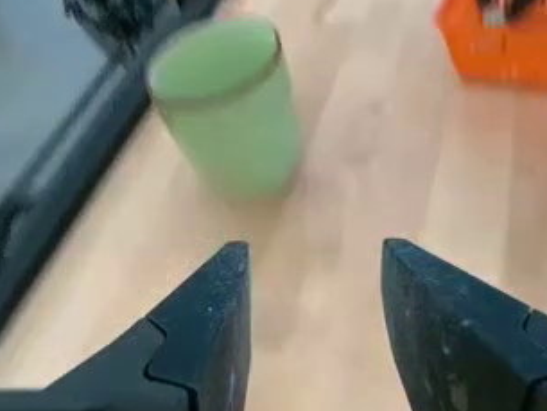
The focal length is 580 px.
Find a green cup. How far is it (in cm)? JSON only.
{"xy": [219, 70], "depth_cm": 38.5}
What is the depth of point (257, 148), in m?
0.360
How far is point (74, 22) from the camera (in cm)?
271.0
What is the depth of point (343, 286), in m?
0.340
